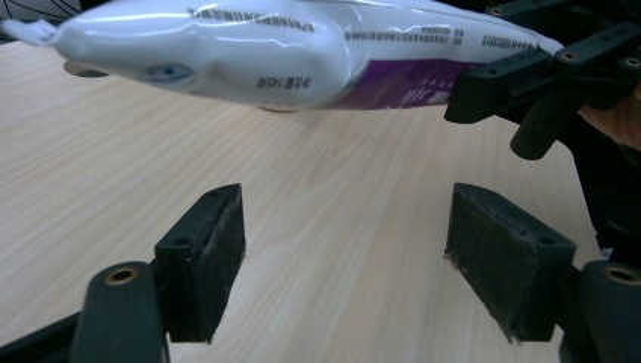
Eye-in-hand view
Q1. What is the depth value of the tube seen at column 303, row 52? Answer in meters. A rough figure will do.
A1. approx. 0.09 meters

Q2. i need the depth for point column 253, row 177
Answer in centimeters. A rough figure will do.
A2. approx. 26 centimeters

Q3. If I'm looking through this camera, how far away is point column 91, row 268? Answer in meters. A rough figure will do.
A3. approx. 0.19 meters

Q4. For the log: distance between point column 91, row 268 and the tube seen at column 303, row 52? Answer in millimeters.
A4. approx. 185 millimeters

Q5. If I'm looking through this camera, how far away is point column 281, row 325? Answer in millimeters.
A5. approx. 189 millimeters

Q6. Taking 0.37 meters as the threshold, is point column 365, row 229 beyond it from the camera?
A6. nope

